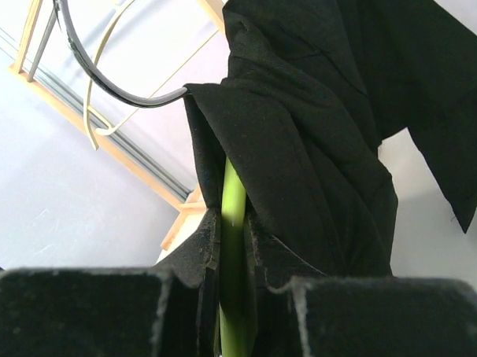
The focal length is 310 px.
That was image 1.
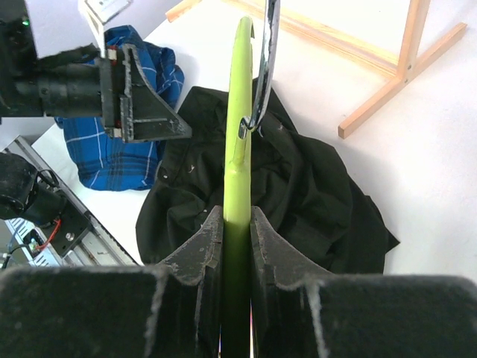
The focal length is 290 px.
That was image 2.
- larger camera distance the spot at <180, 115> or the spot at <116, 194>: the spot at <116, 194>
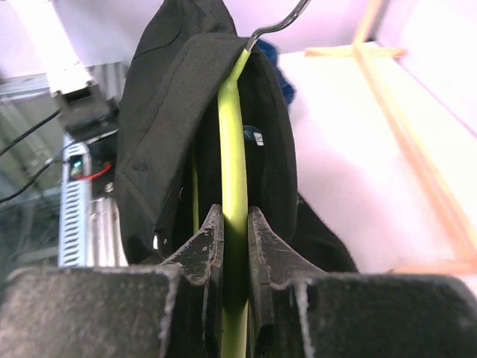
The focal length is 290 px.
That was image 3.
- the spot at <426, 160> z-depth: 0.543 metres
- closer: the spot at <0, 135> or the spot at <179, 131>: the spot at <179, 131>
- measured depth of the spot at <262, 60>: 0.139 metres
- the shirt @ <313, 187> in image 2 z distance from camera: 0.309 metres
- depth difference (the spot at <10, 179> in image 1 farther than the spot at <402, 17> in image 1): 0.559 metres
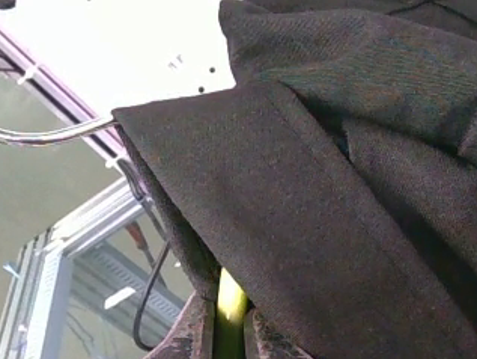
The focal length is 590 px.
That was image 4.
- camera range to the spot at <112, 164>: 0.871 metres
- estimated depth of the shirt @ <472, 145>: 0.146 metres
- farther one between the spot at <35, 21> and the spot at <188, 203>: the spot at <35, 21>
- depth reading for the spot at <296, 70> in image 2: 0.548 metres
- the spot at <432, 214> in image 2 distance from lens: 0.357 metres
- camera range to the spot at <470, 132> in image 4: 0.148 metres
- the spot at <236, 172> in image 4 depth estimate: 0.133 metres
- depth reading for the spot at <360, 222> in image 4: 0.130 metres
